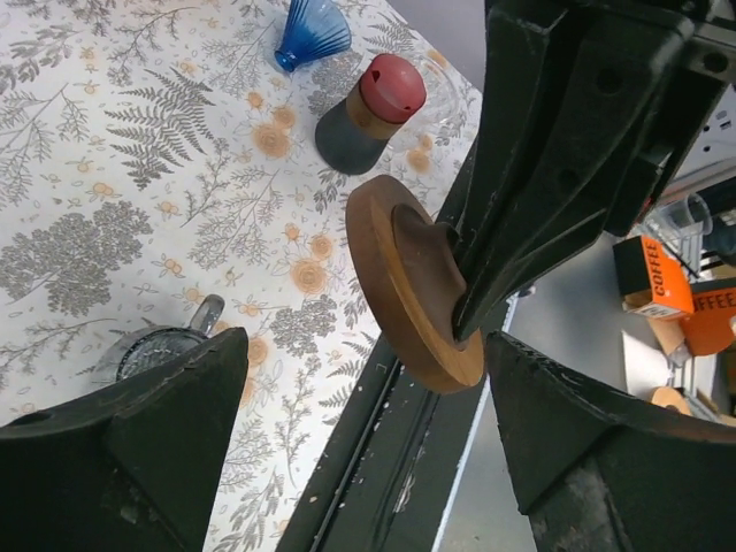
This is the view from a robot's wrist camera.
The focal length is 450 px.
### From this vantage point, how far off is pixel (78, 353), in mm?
377 millimetres.

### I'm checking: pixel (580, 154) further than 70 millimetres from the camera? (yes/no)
Yes.

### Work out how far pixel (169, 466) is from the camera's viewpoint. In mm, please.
91 millimetres.

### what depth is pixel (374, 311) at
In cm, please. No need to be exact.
16 centimetres.

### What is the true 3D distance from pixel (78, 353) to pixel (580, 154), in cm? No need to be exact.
41 centimetres.

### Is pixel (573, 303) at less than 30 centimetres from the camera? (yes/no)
No.

